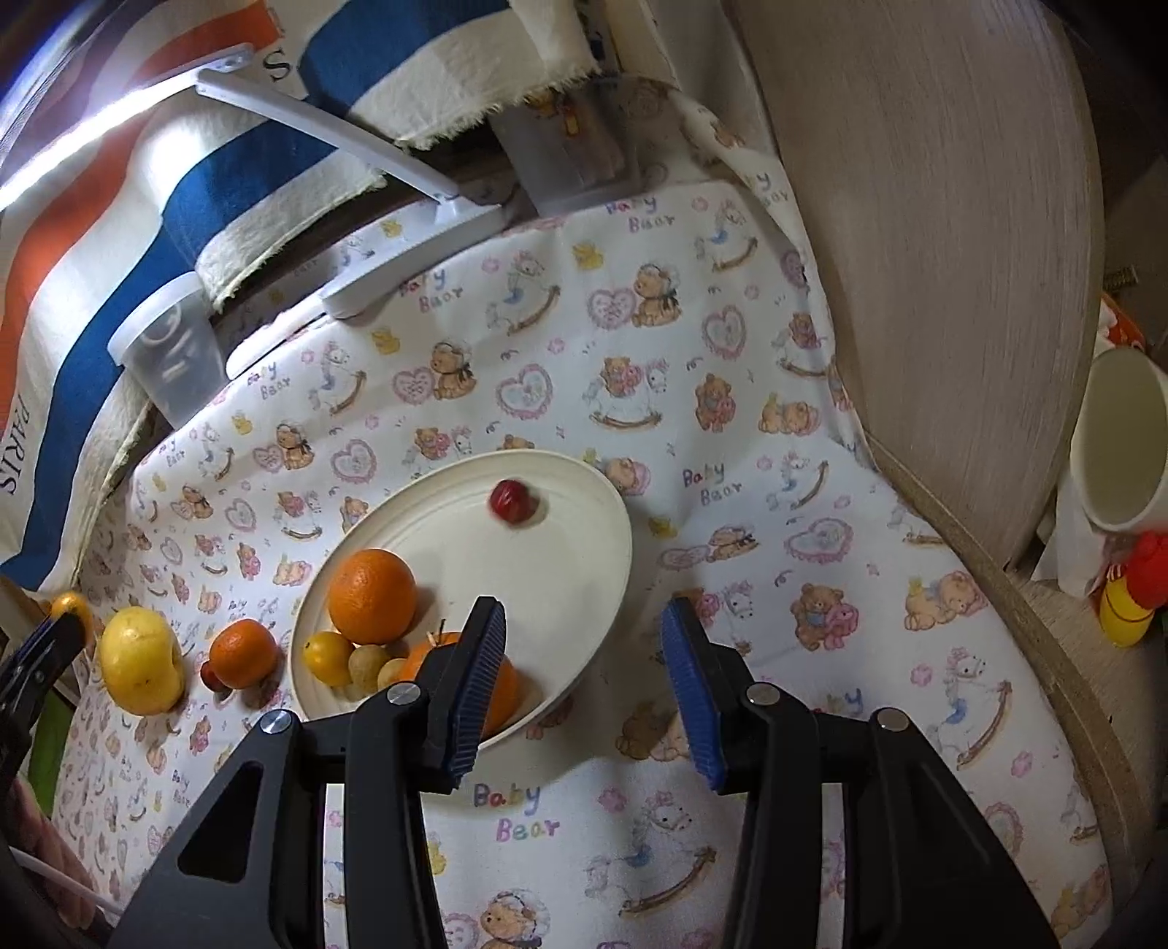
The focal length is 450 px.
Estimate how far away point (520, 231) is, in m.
0.230
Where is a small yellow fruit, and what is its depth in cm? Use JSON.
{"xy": [329, 658], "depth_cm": 18.1}
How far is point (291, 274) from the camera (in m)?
0.302
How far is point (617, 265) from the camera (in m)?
0.235
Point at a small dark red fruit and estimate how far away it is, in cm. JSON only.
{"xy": [512, 501], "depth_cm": 24.2}
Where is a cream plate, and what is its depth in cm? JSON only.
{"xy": [585, 512], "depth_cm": 22.7}
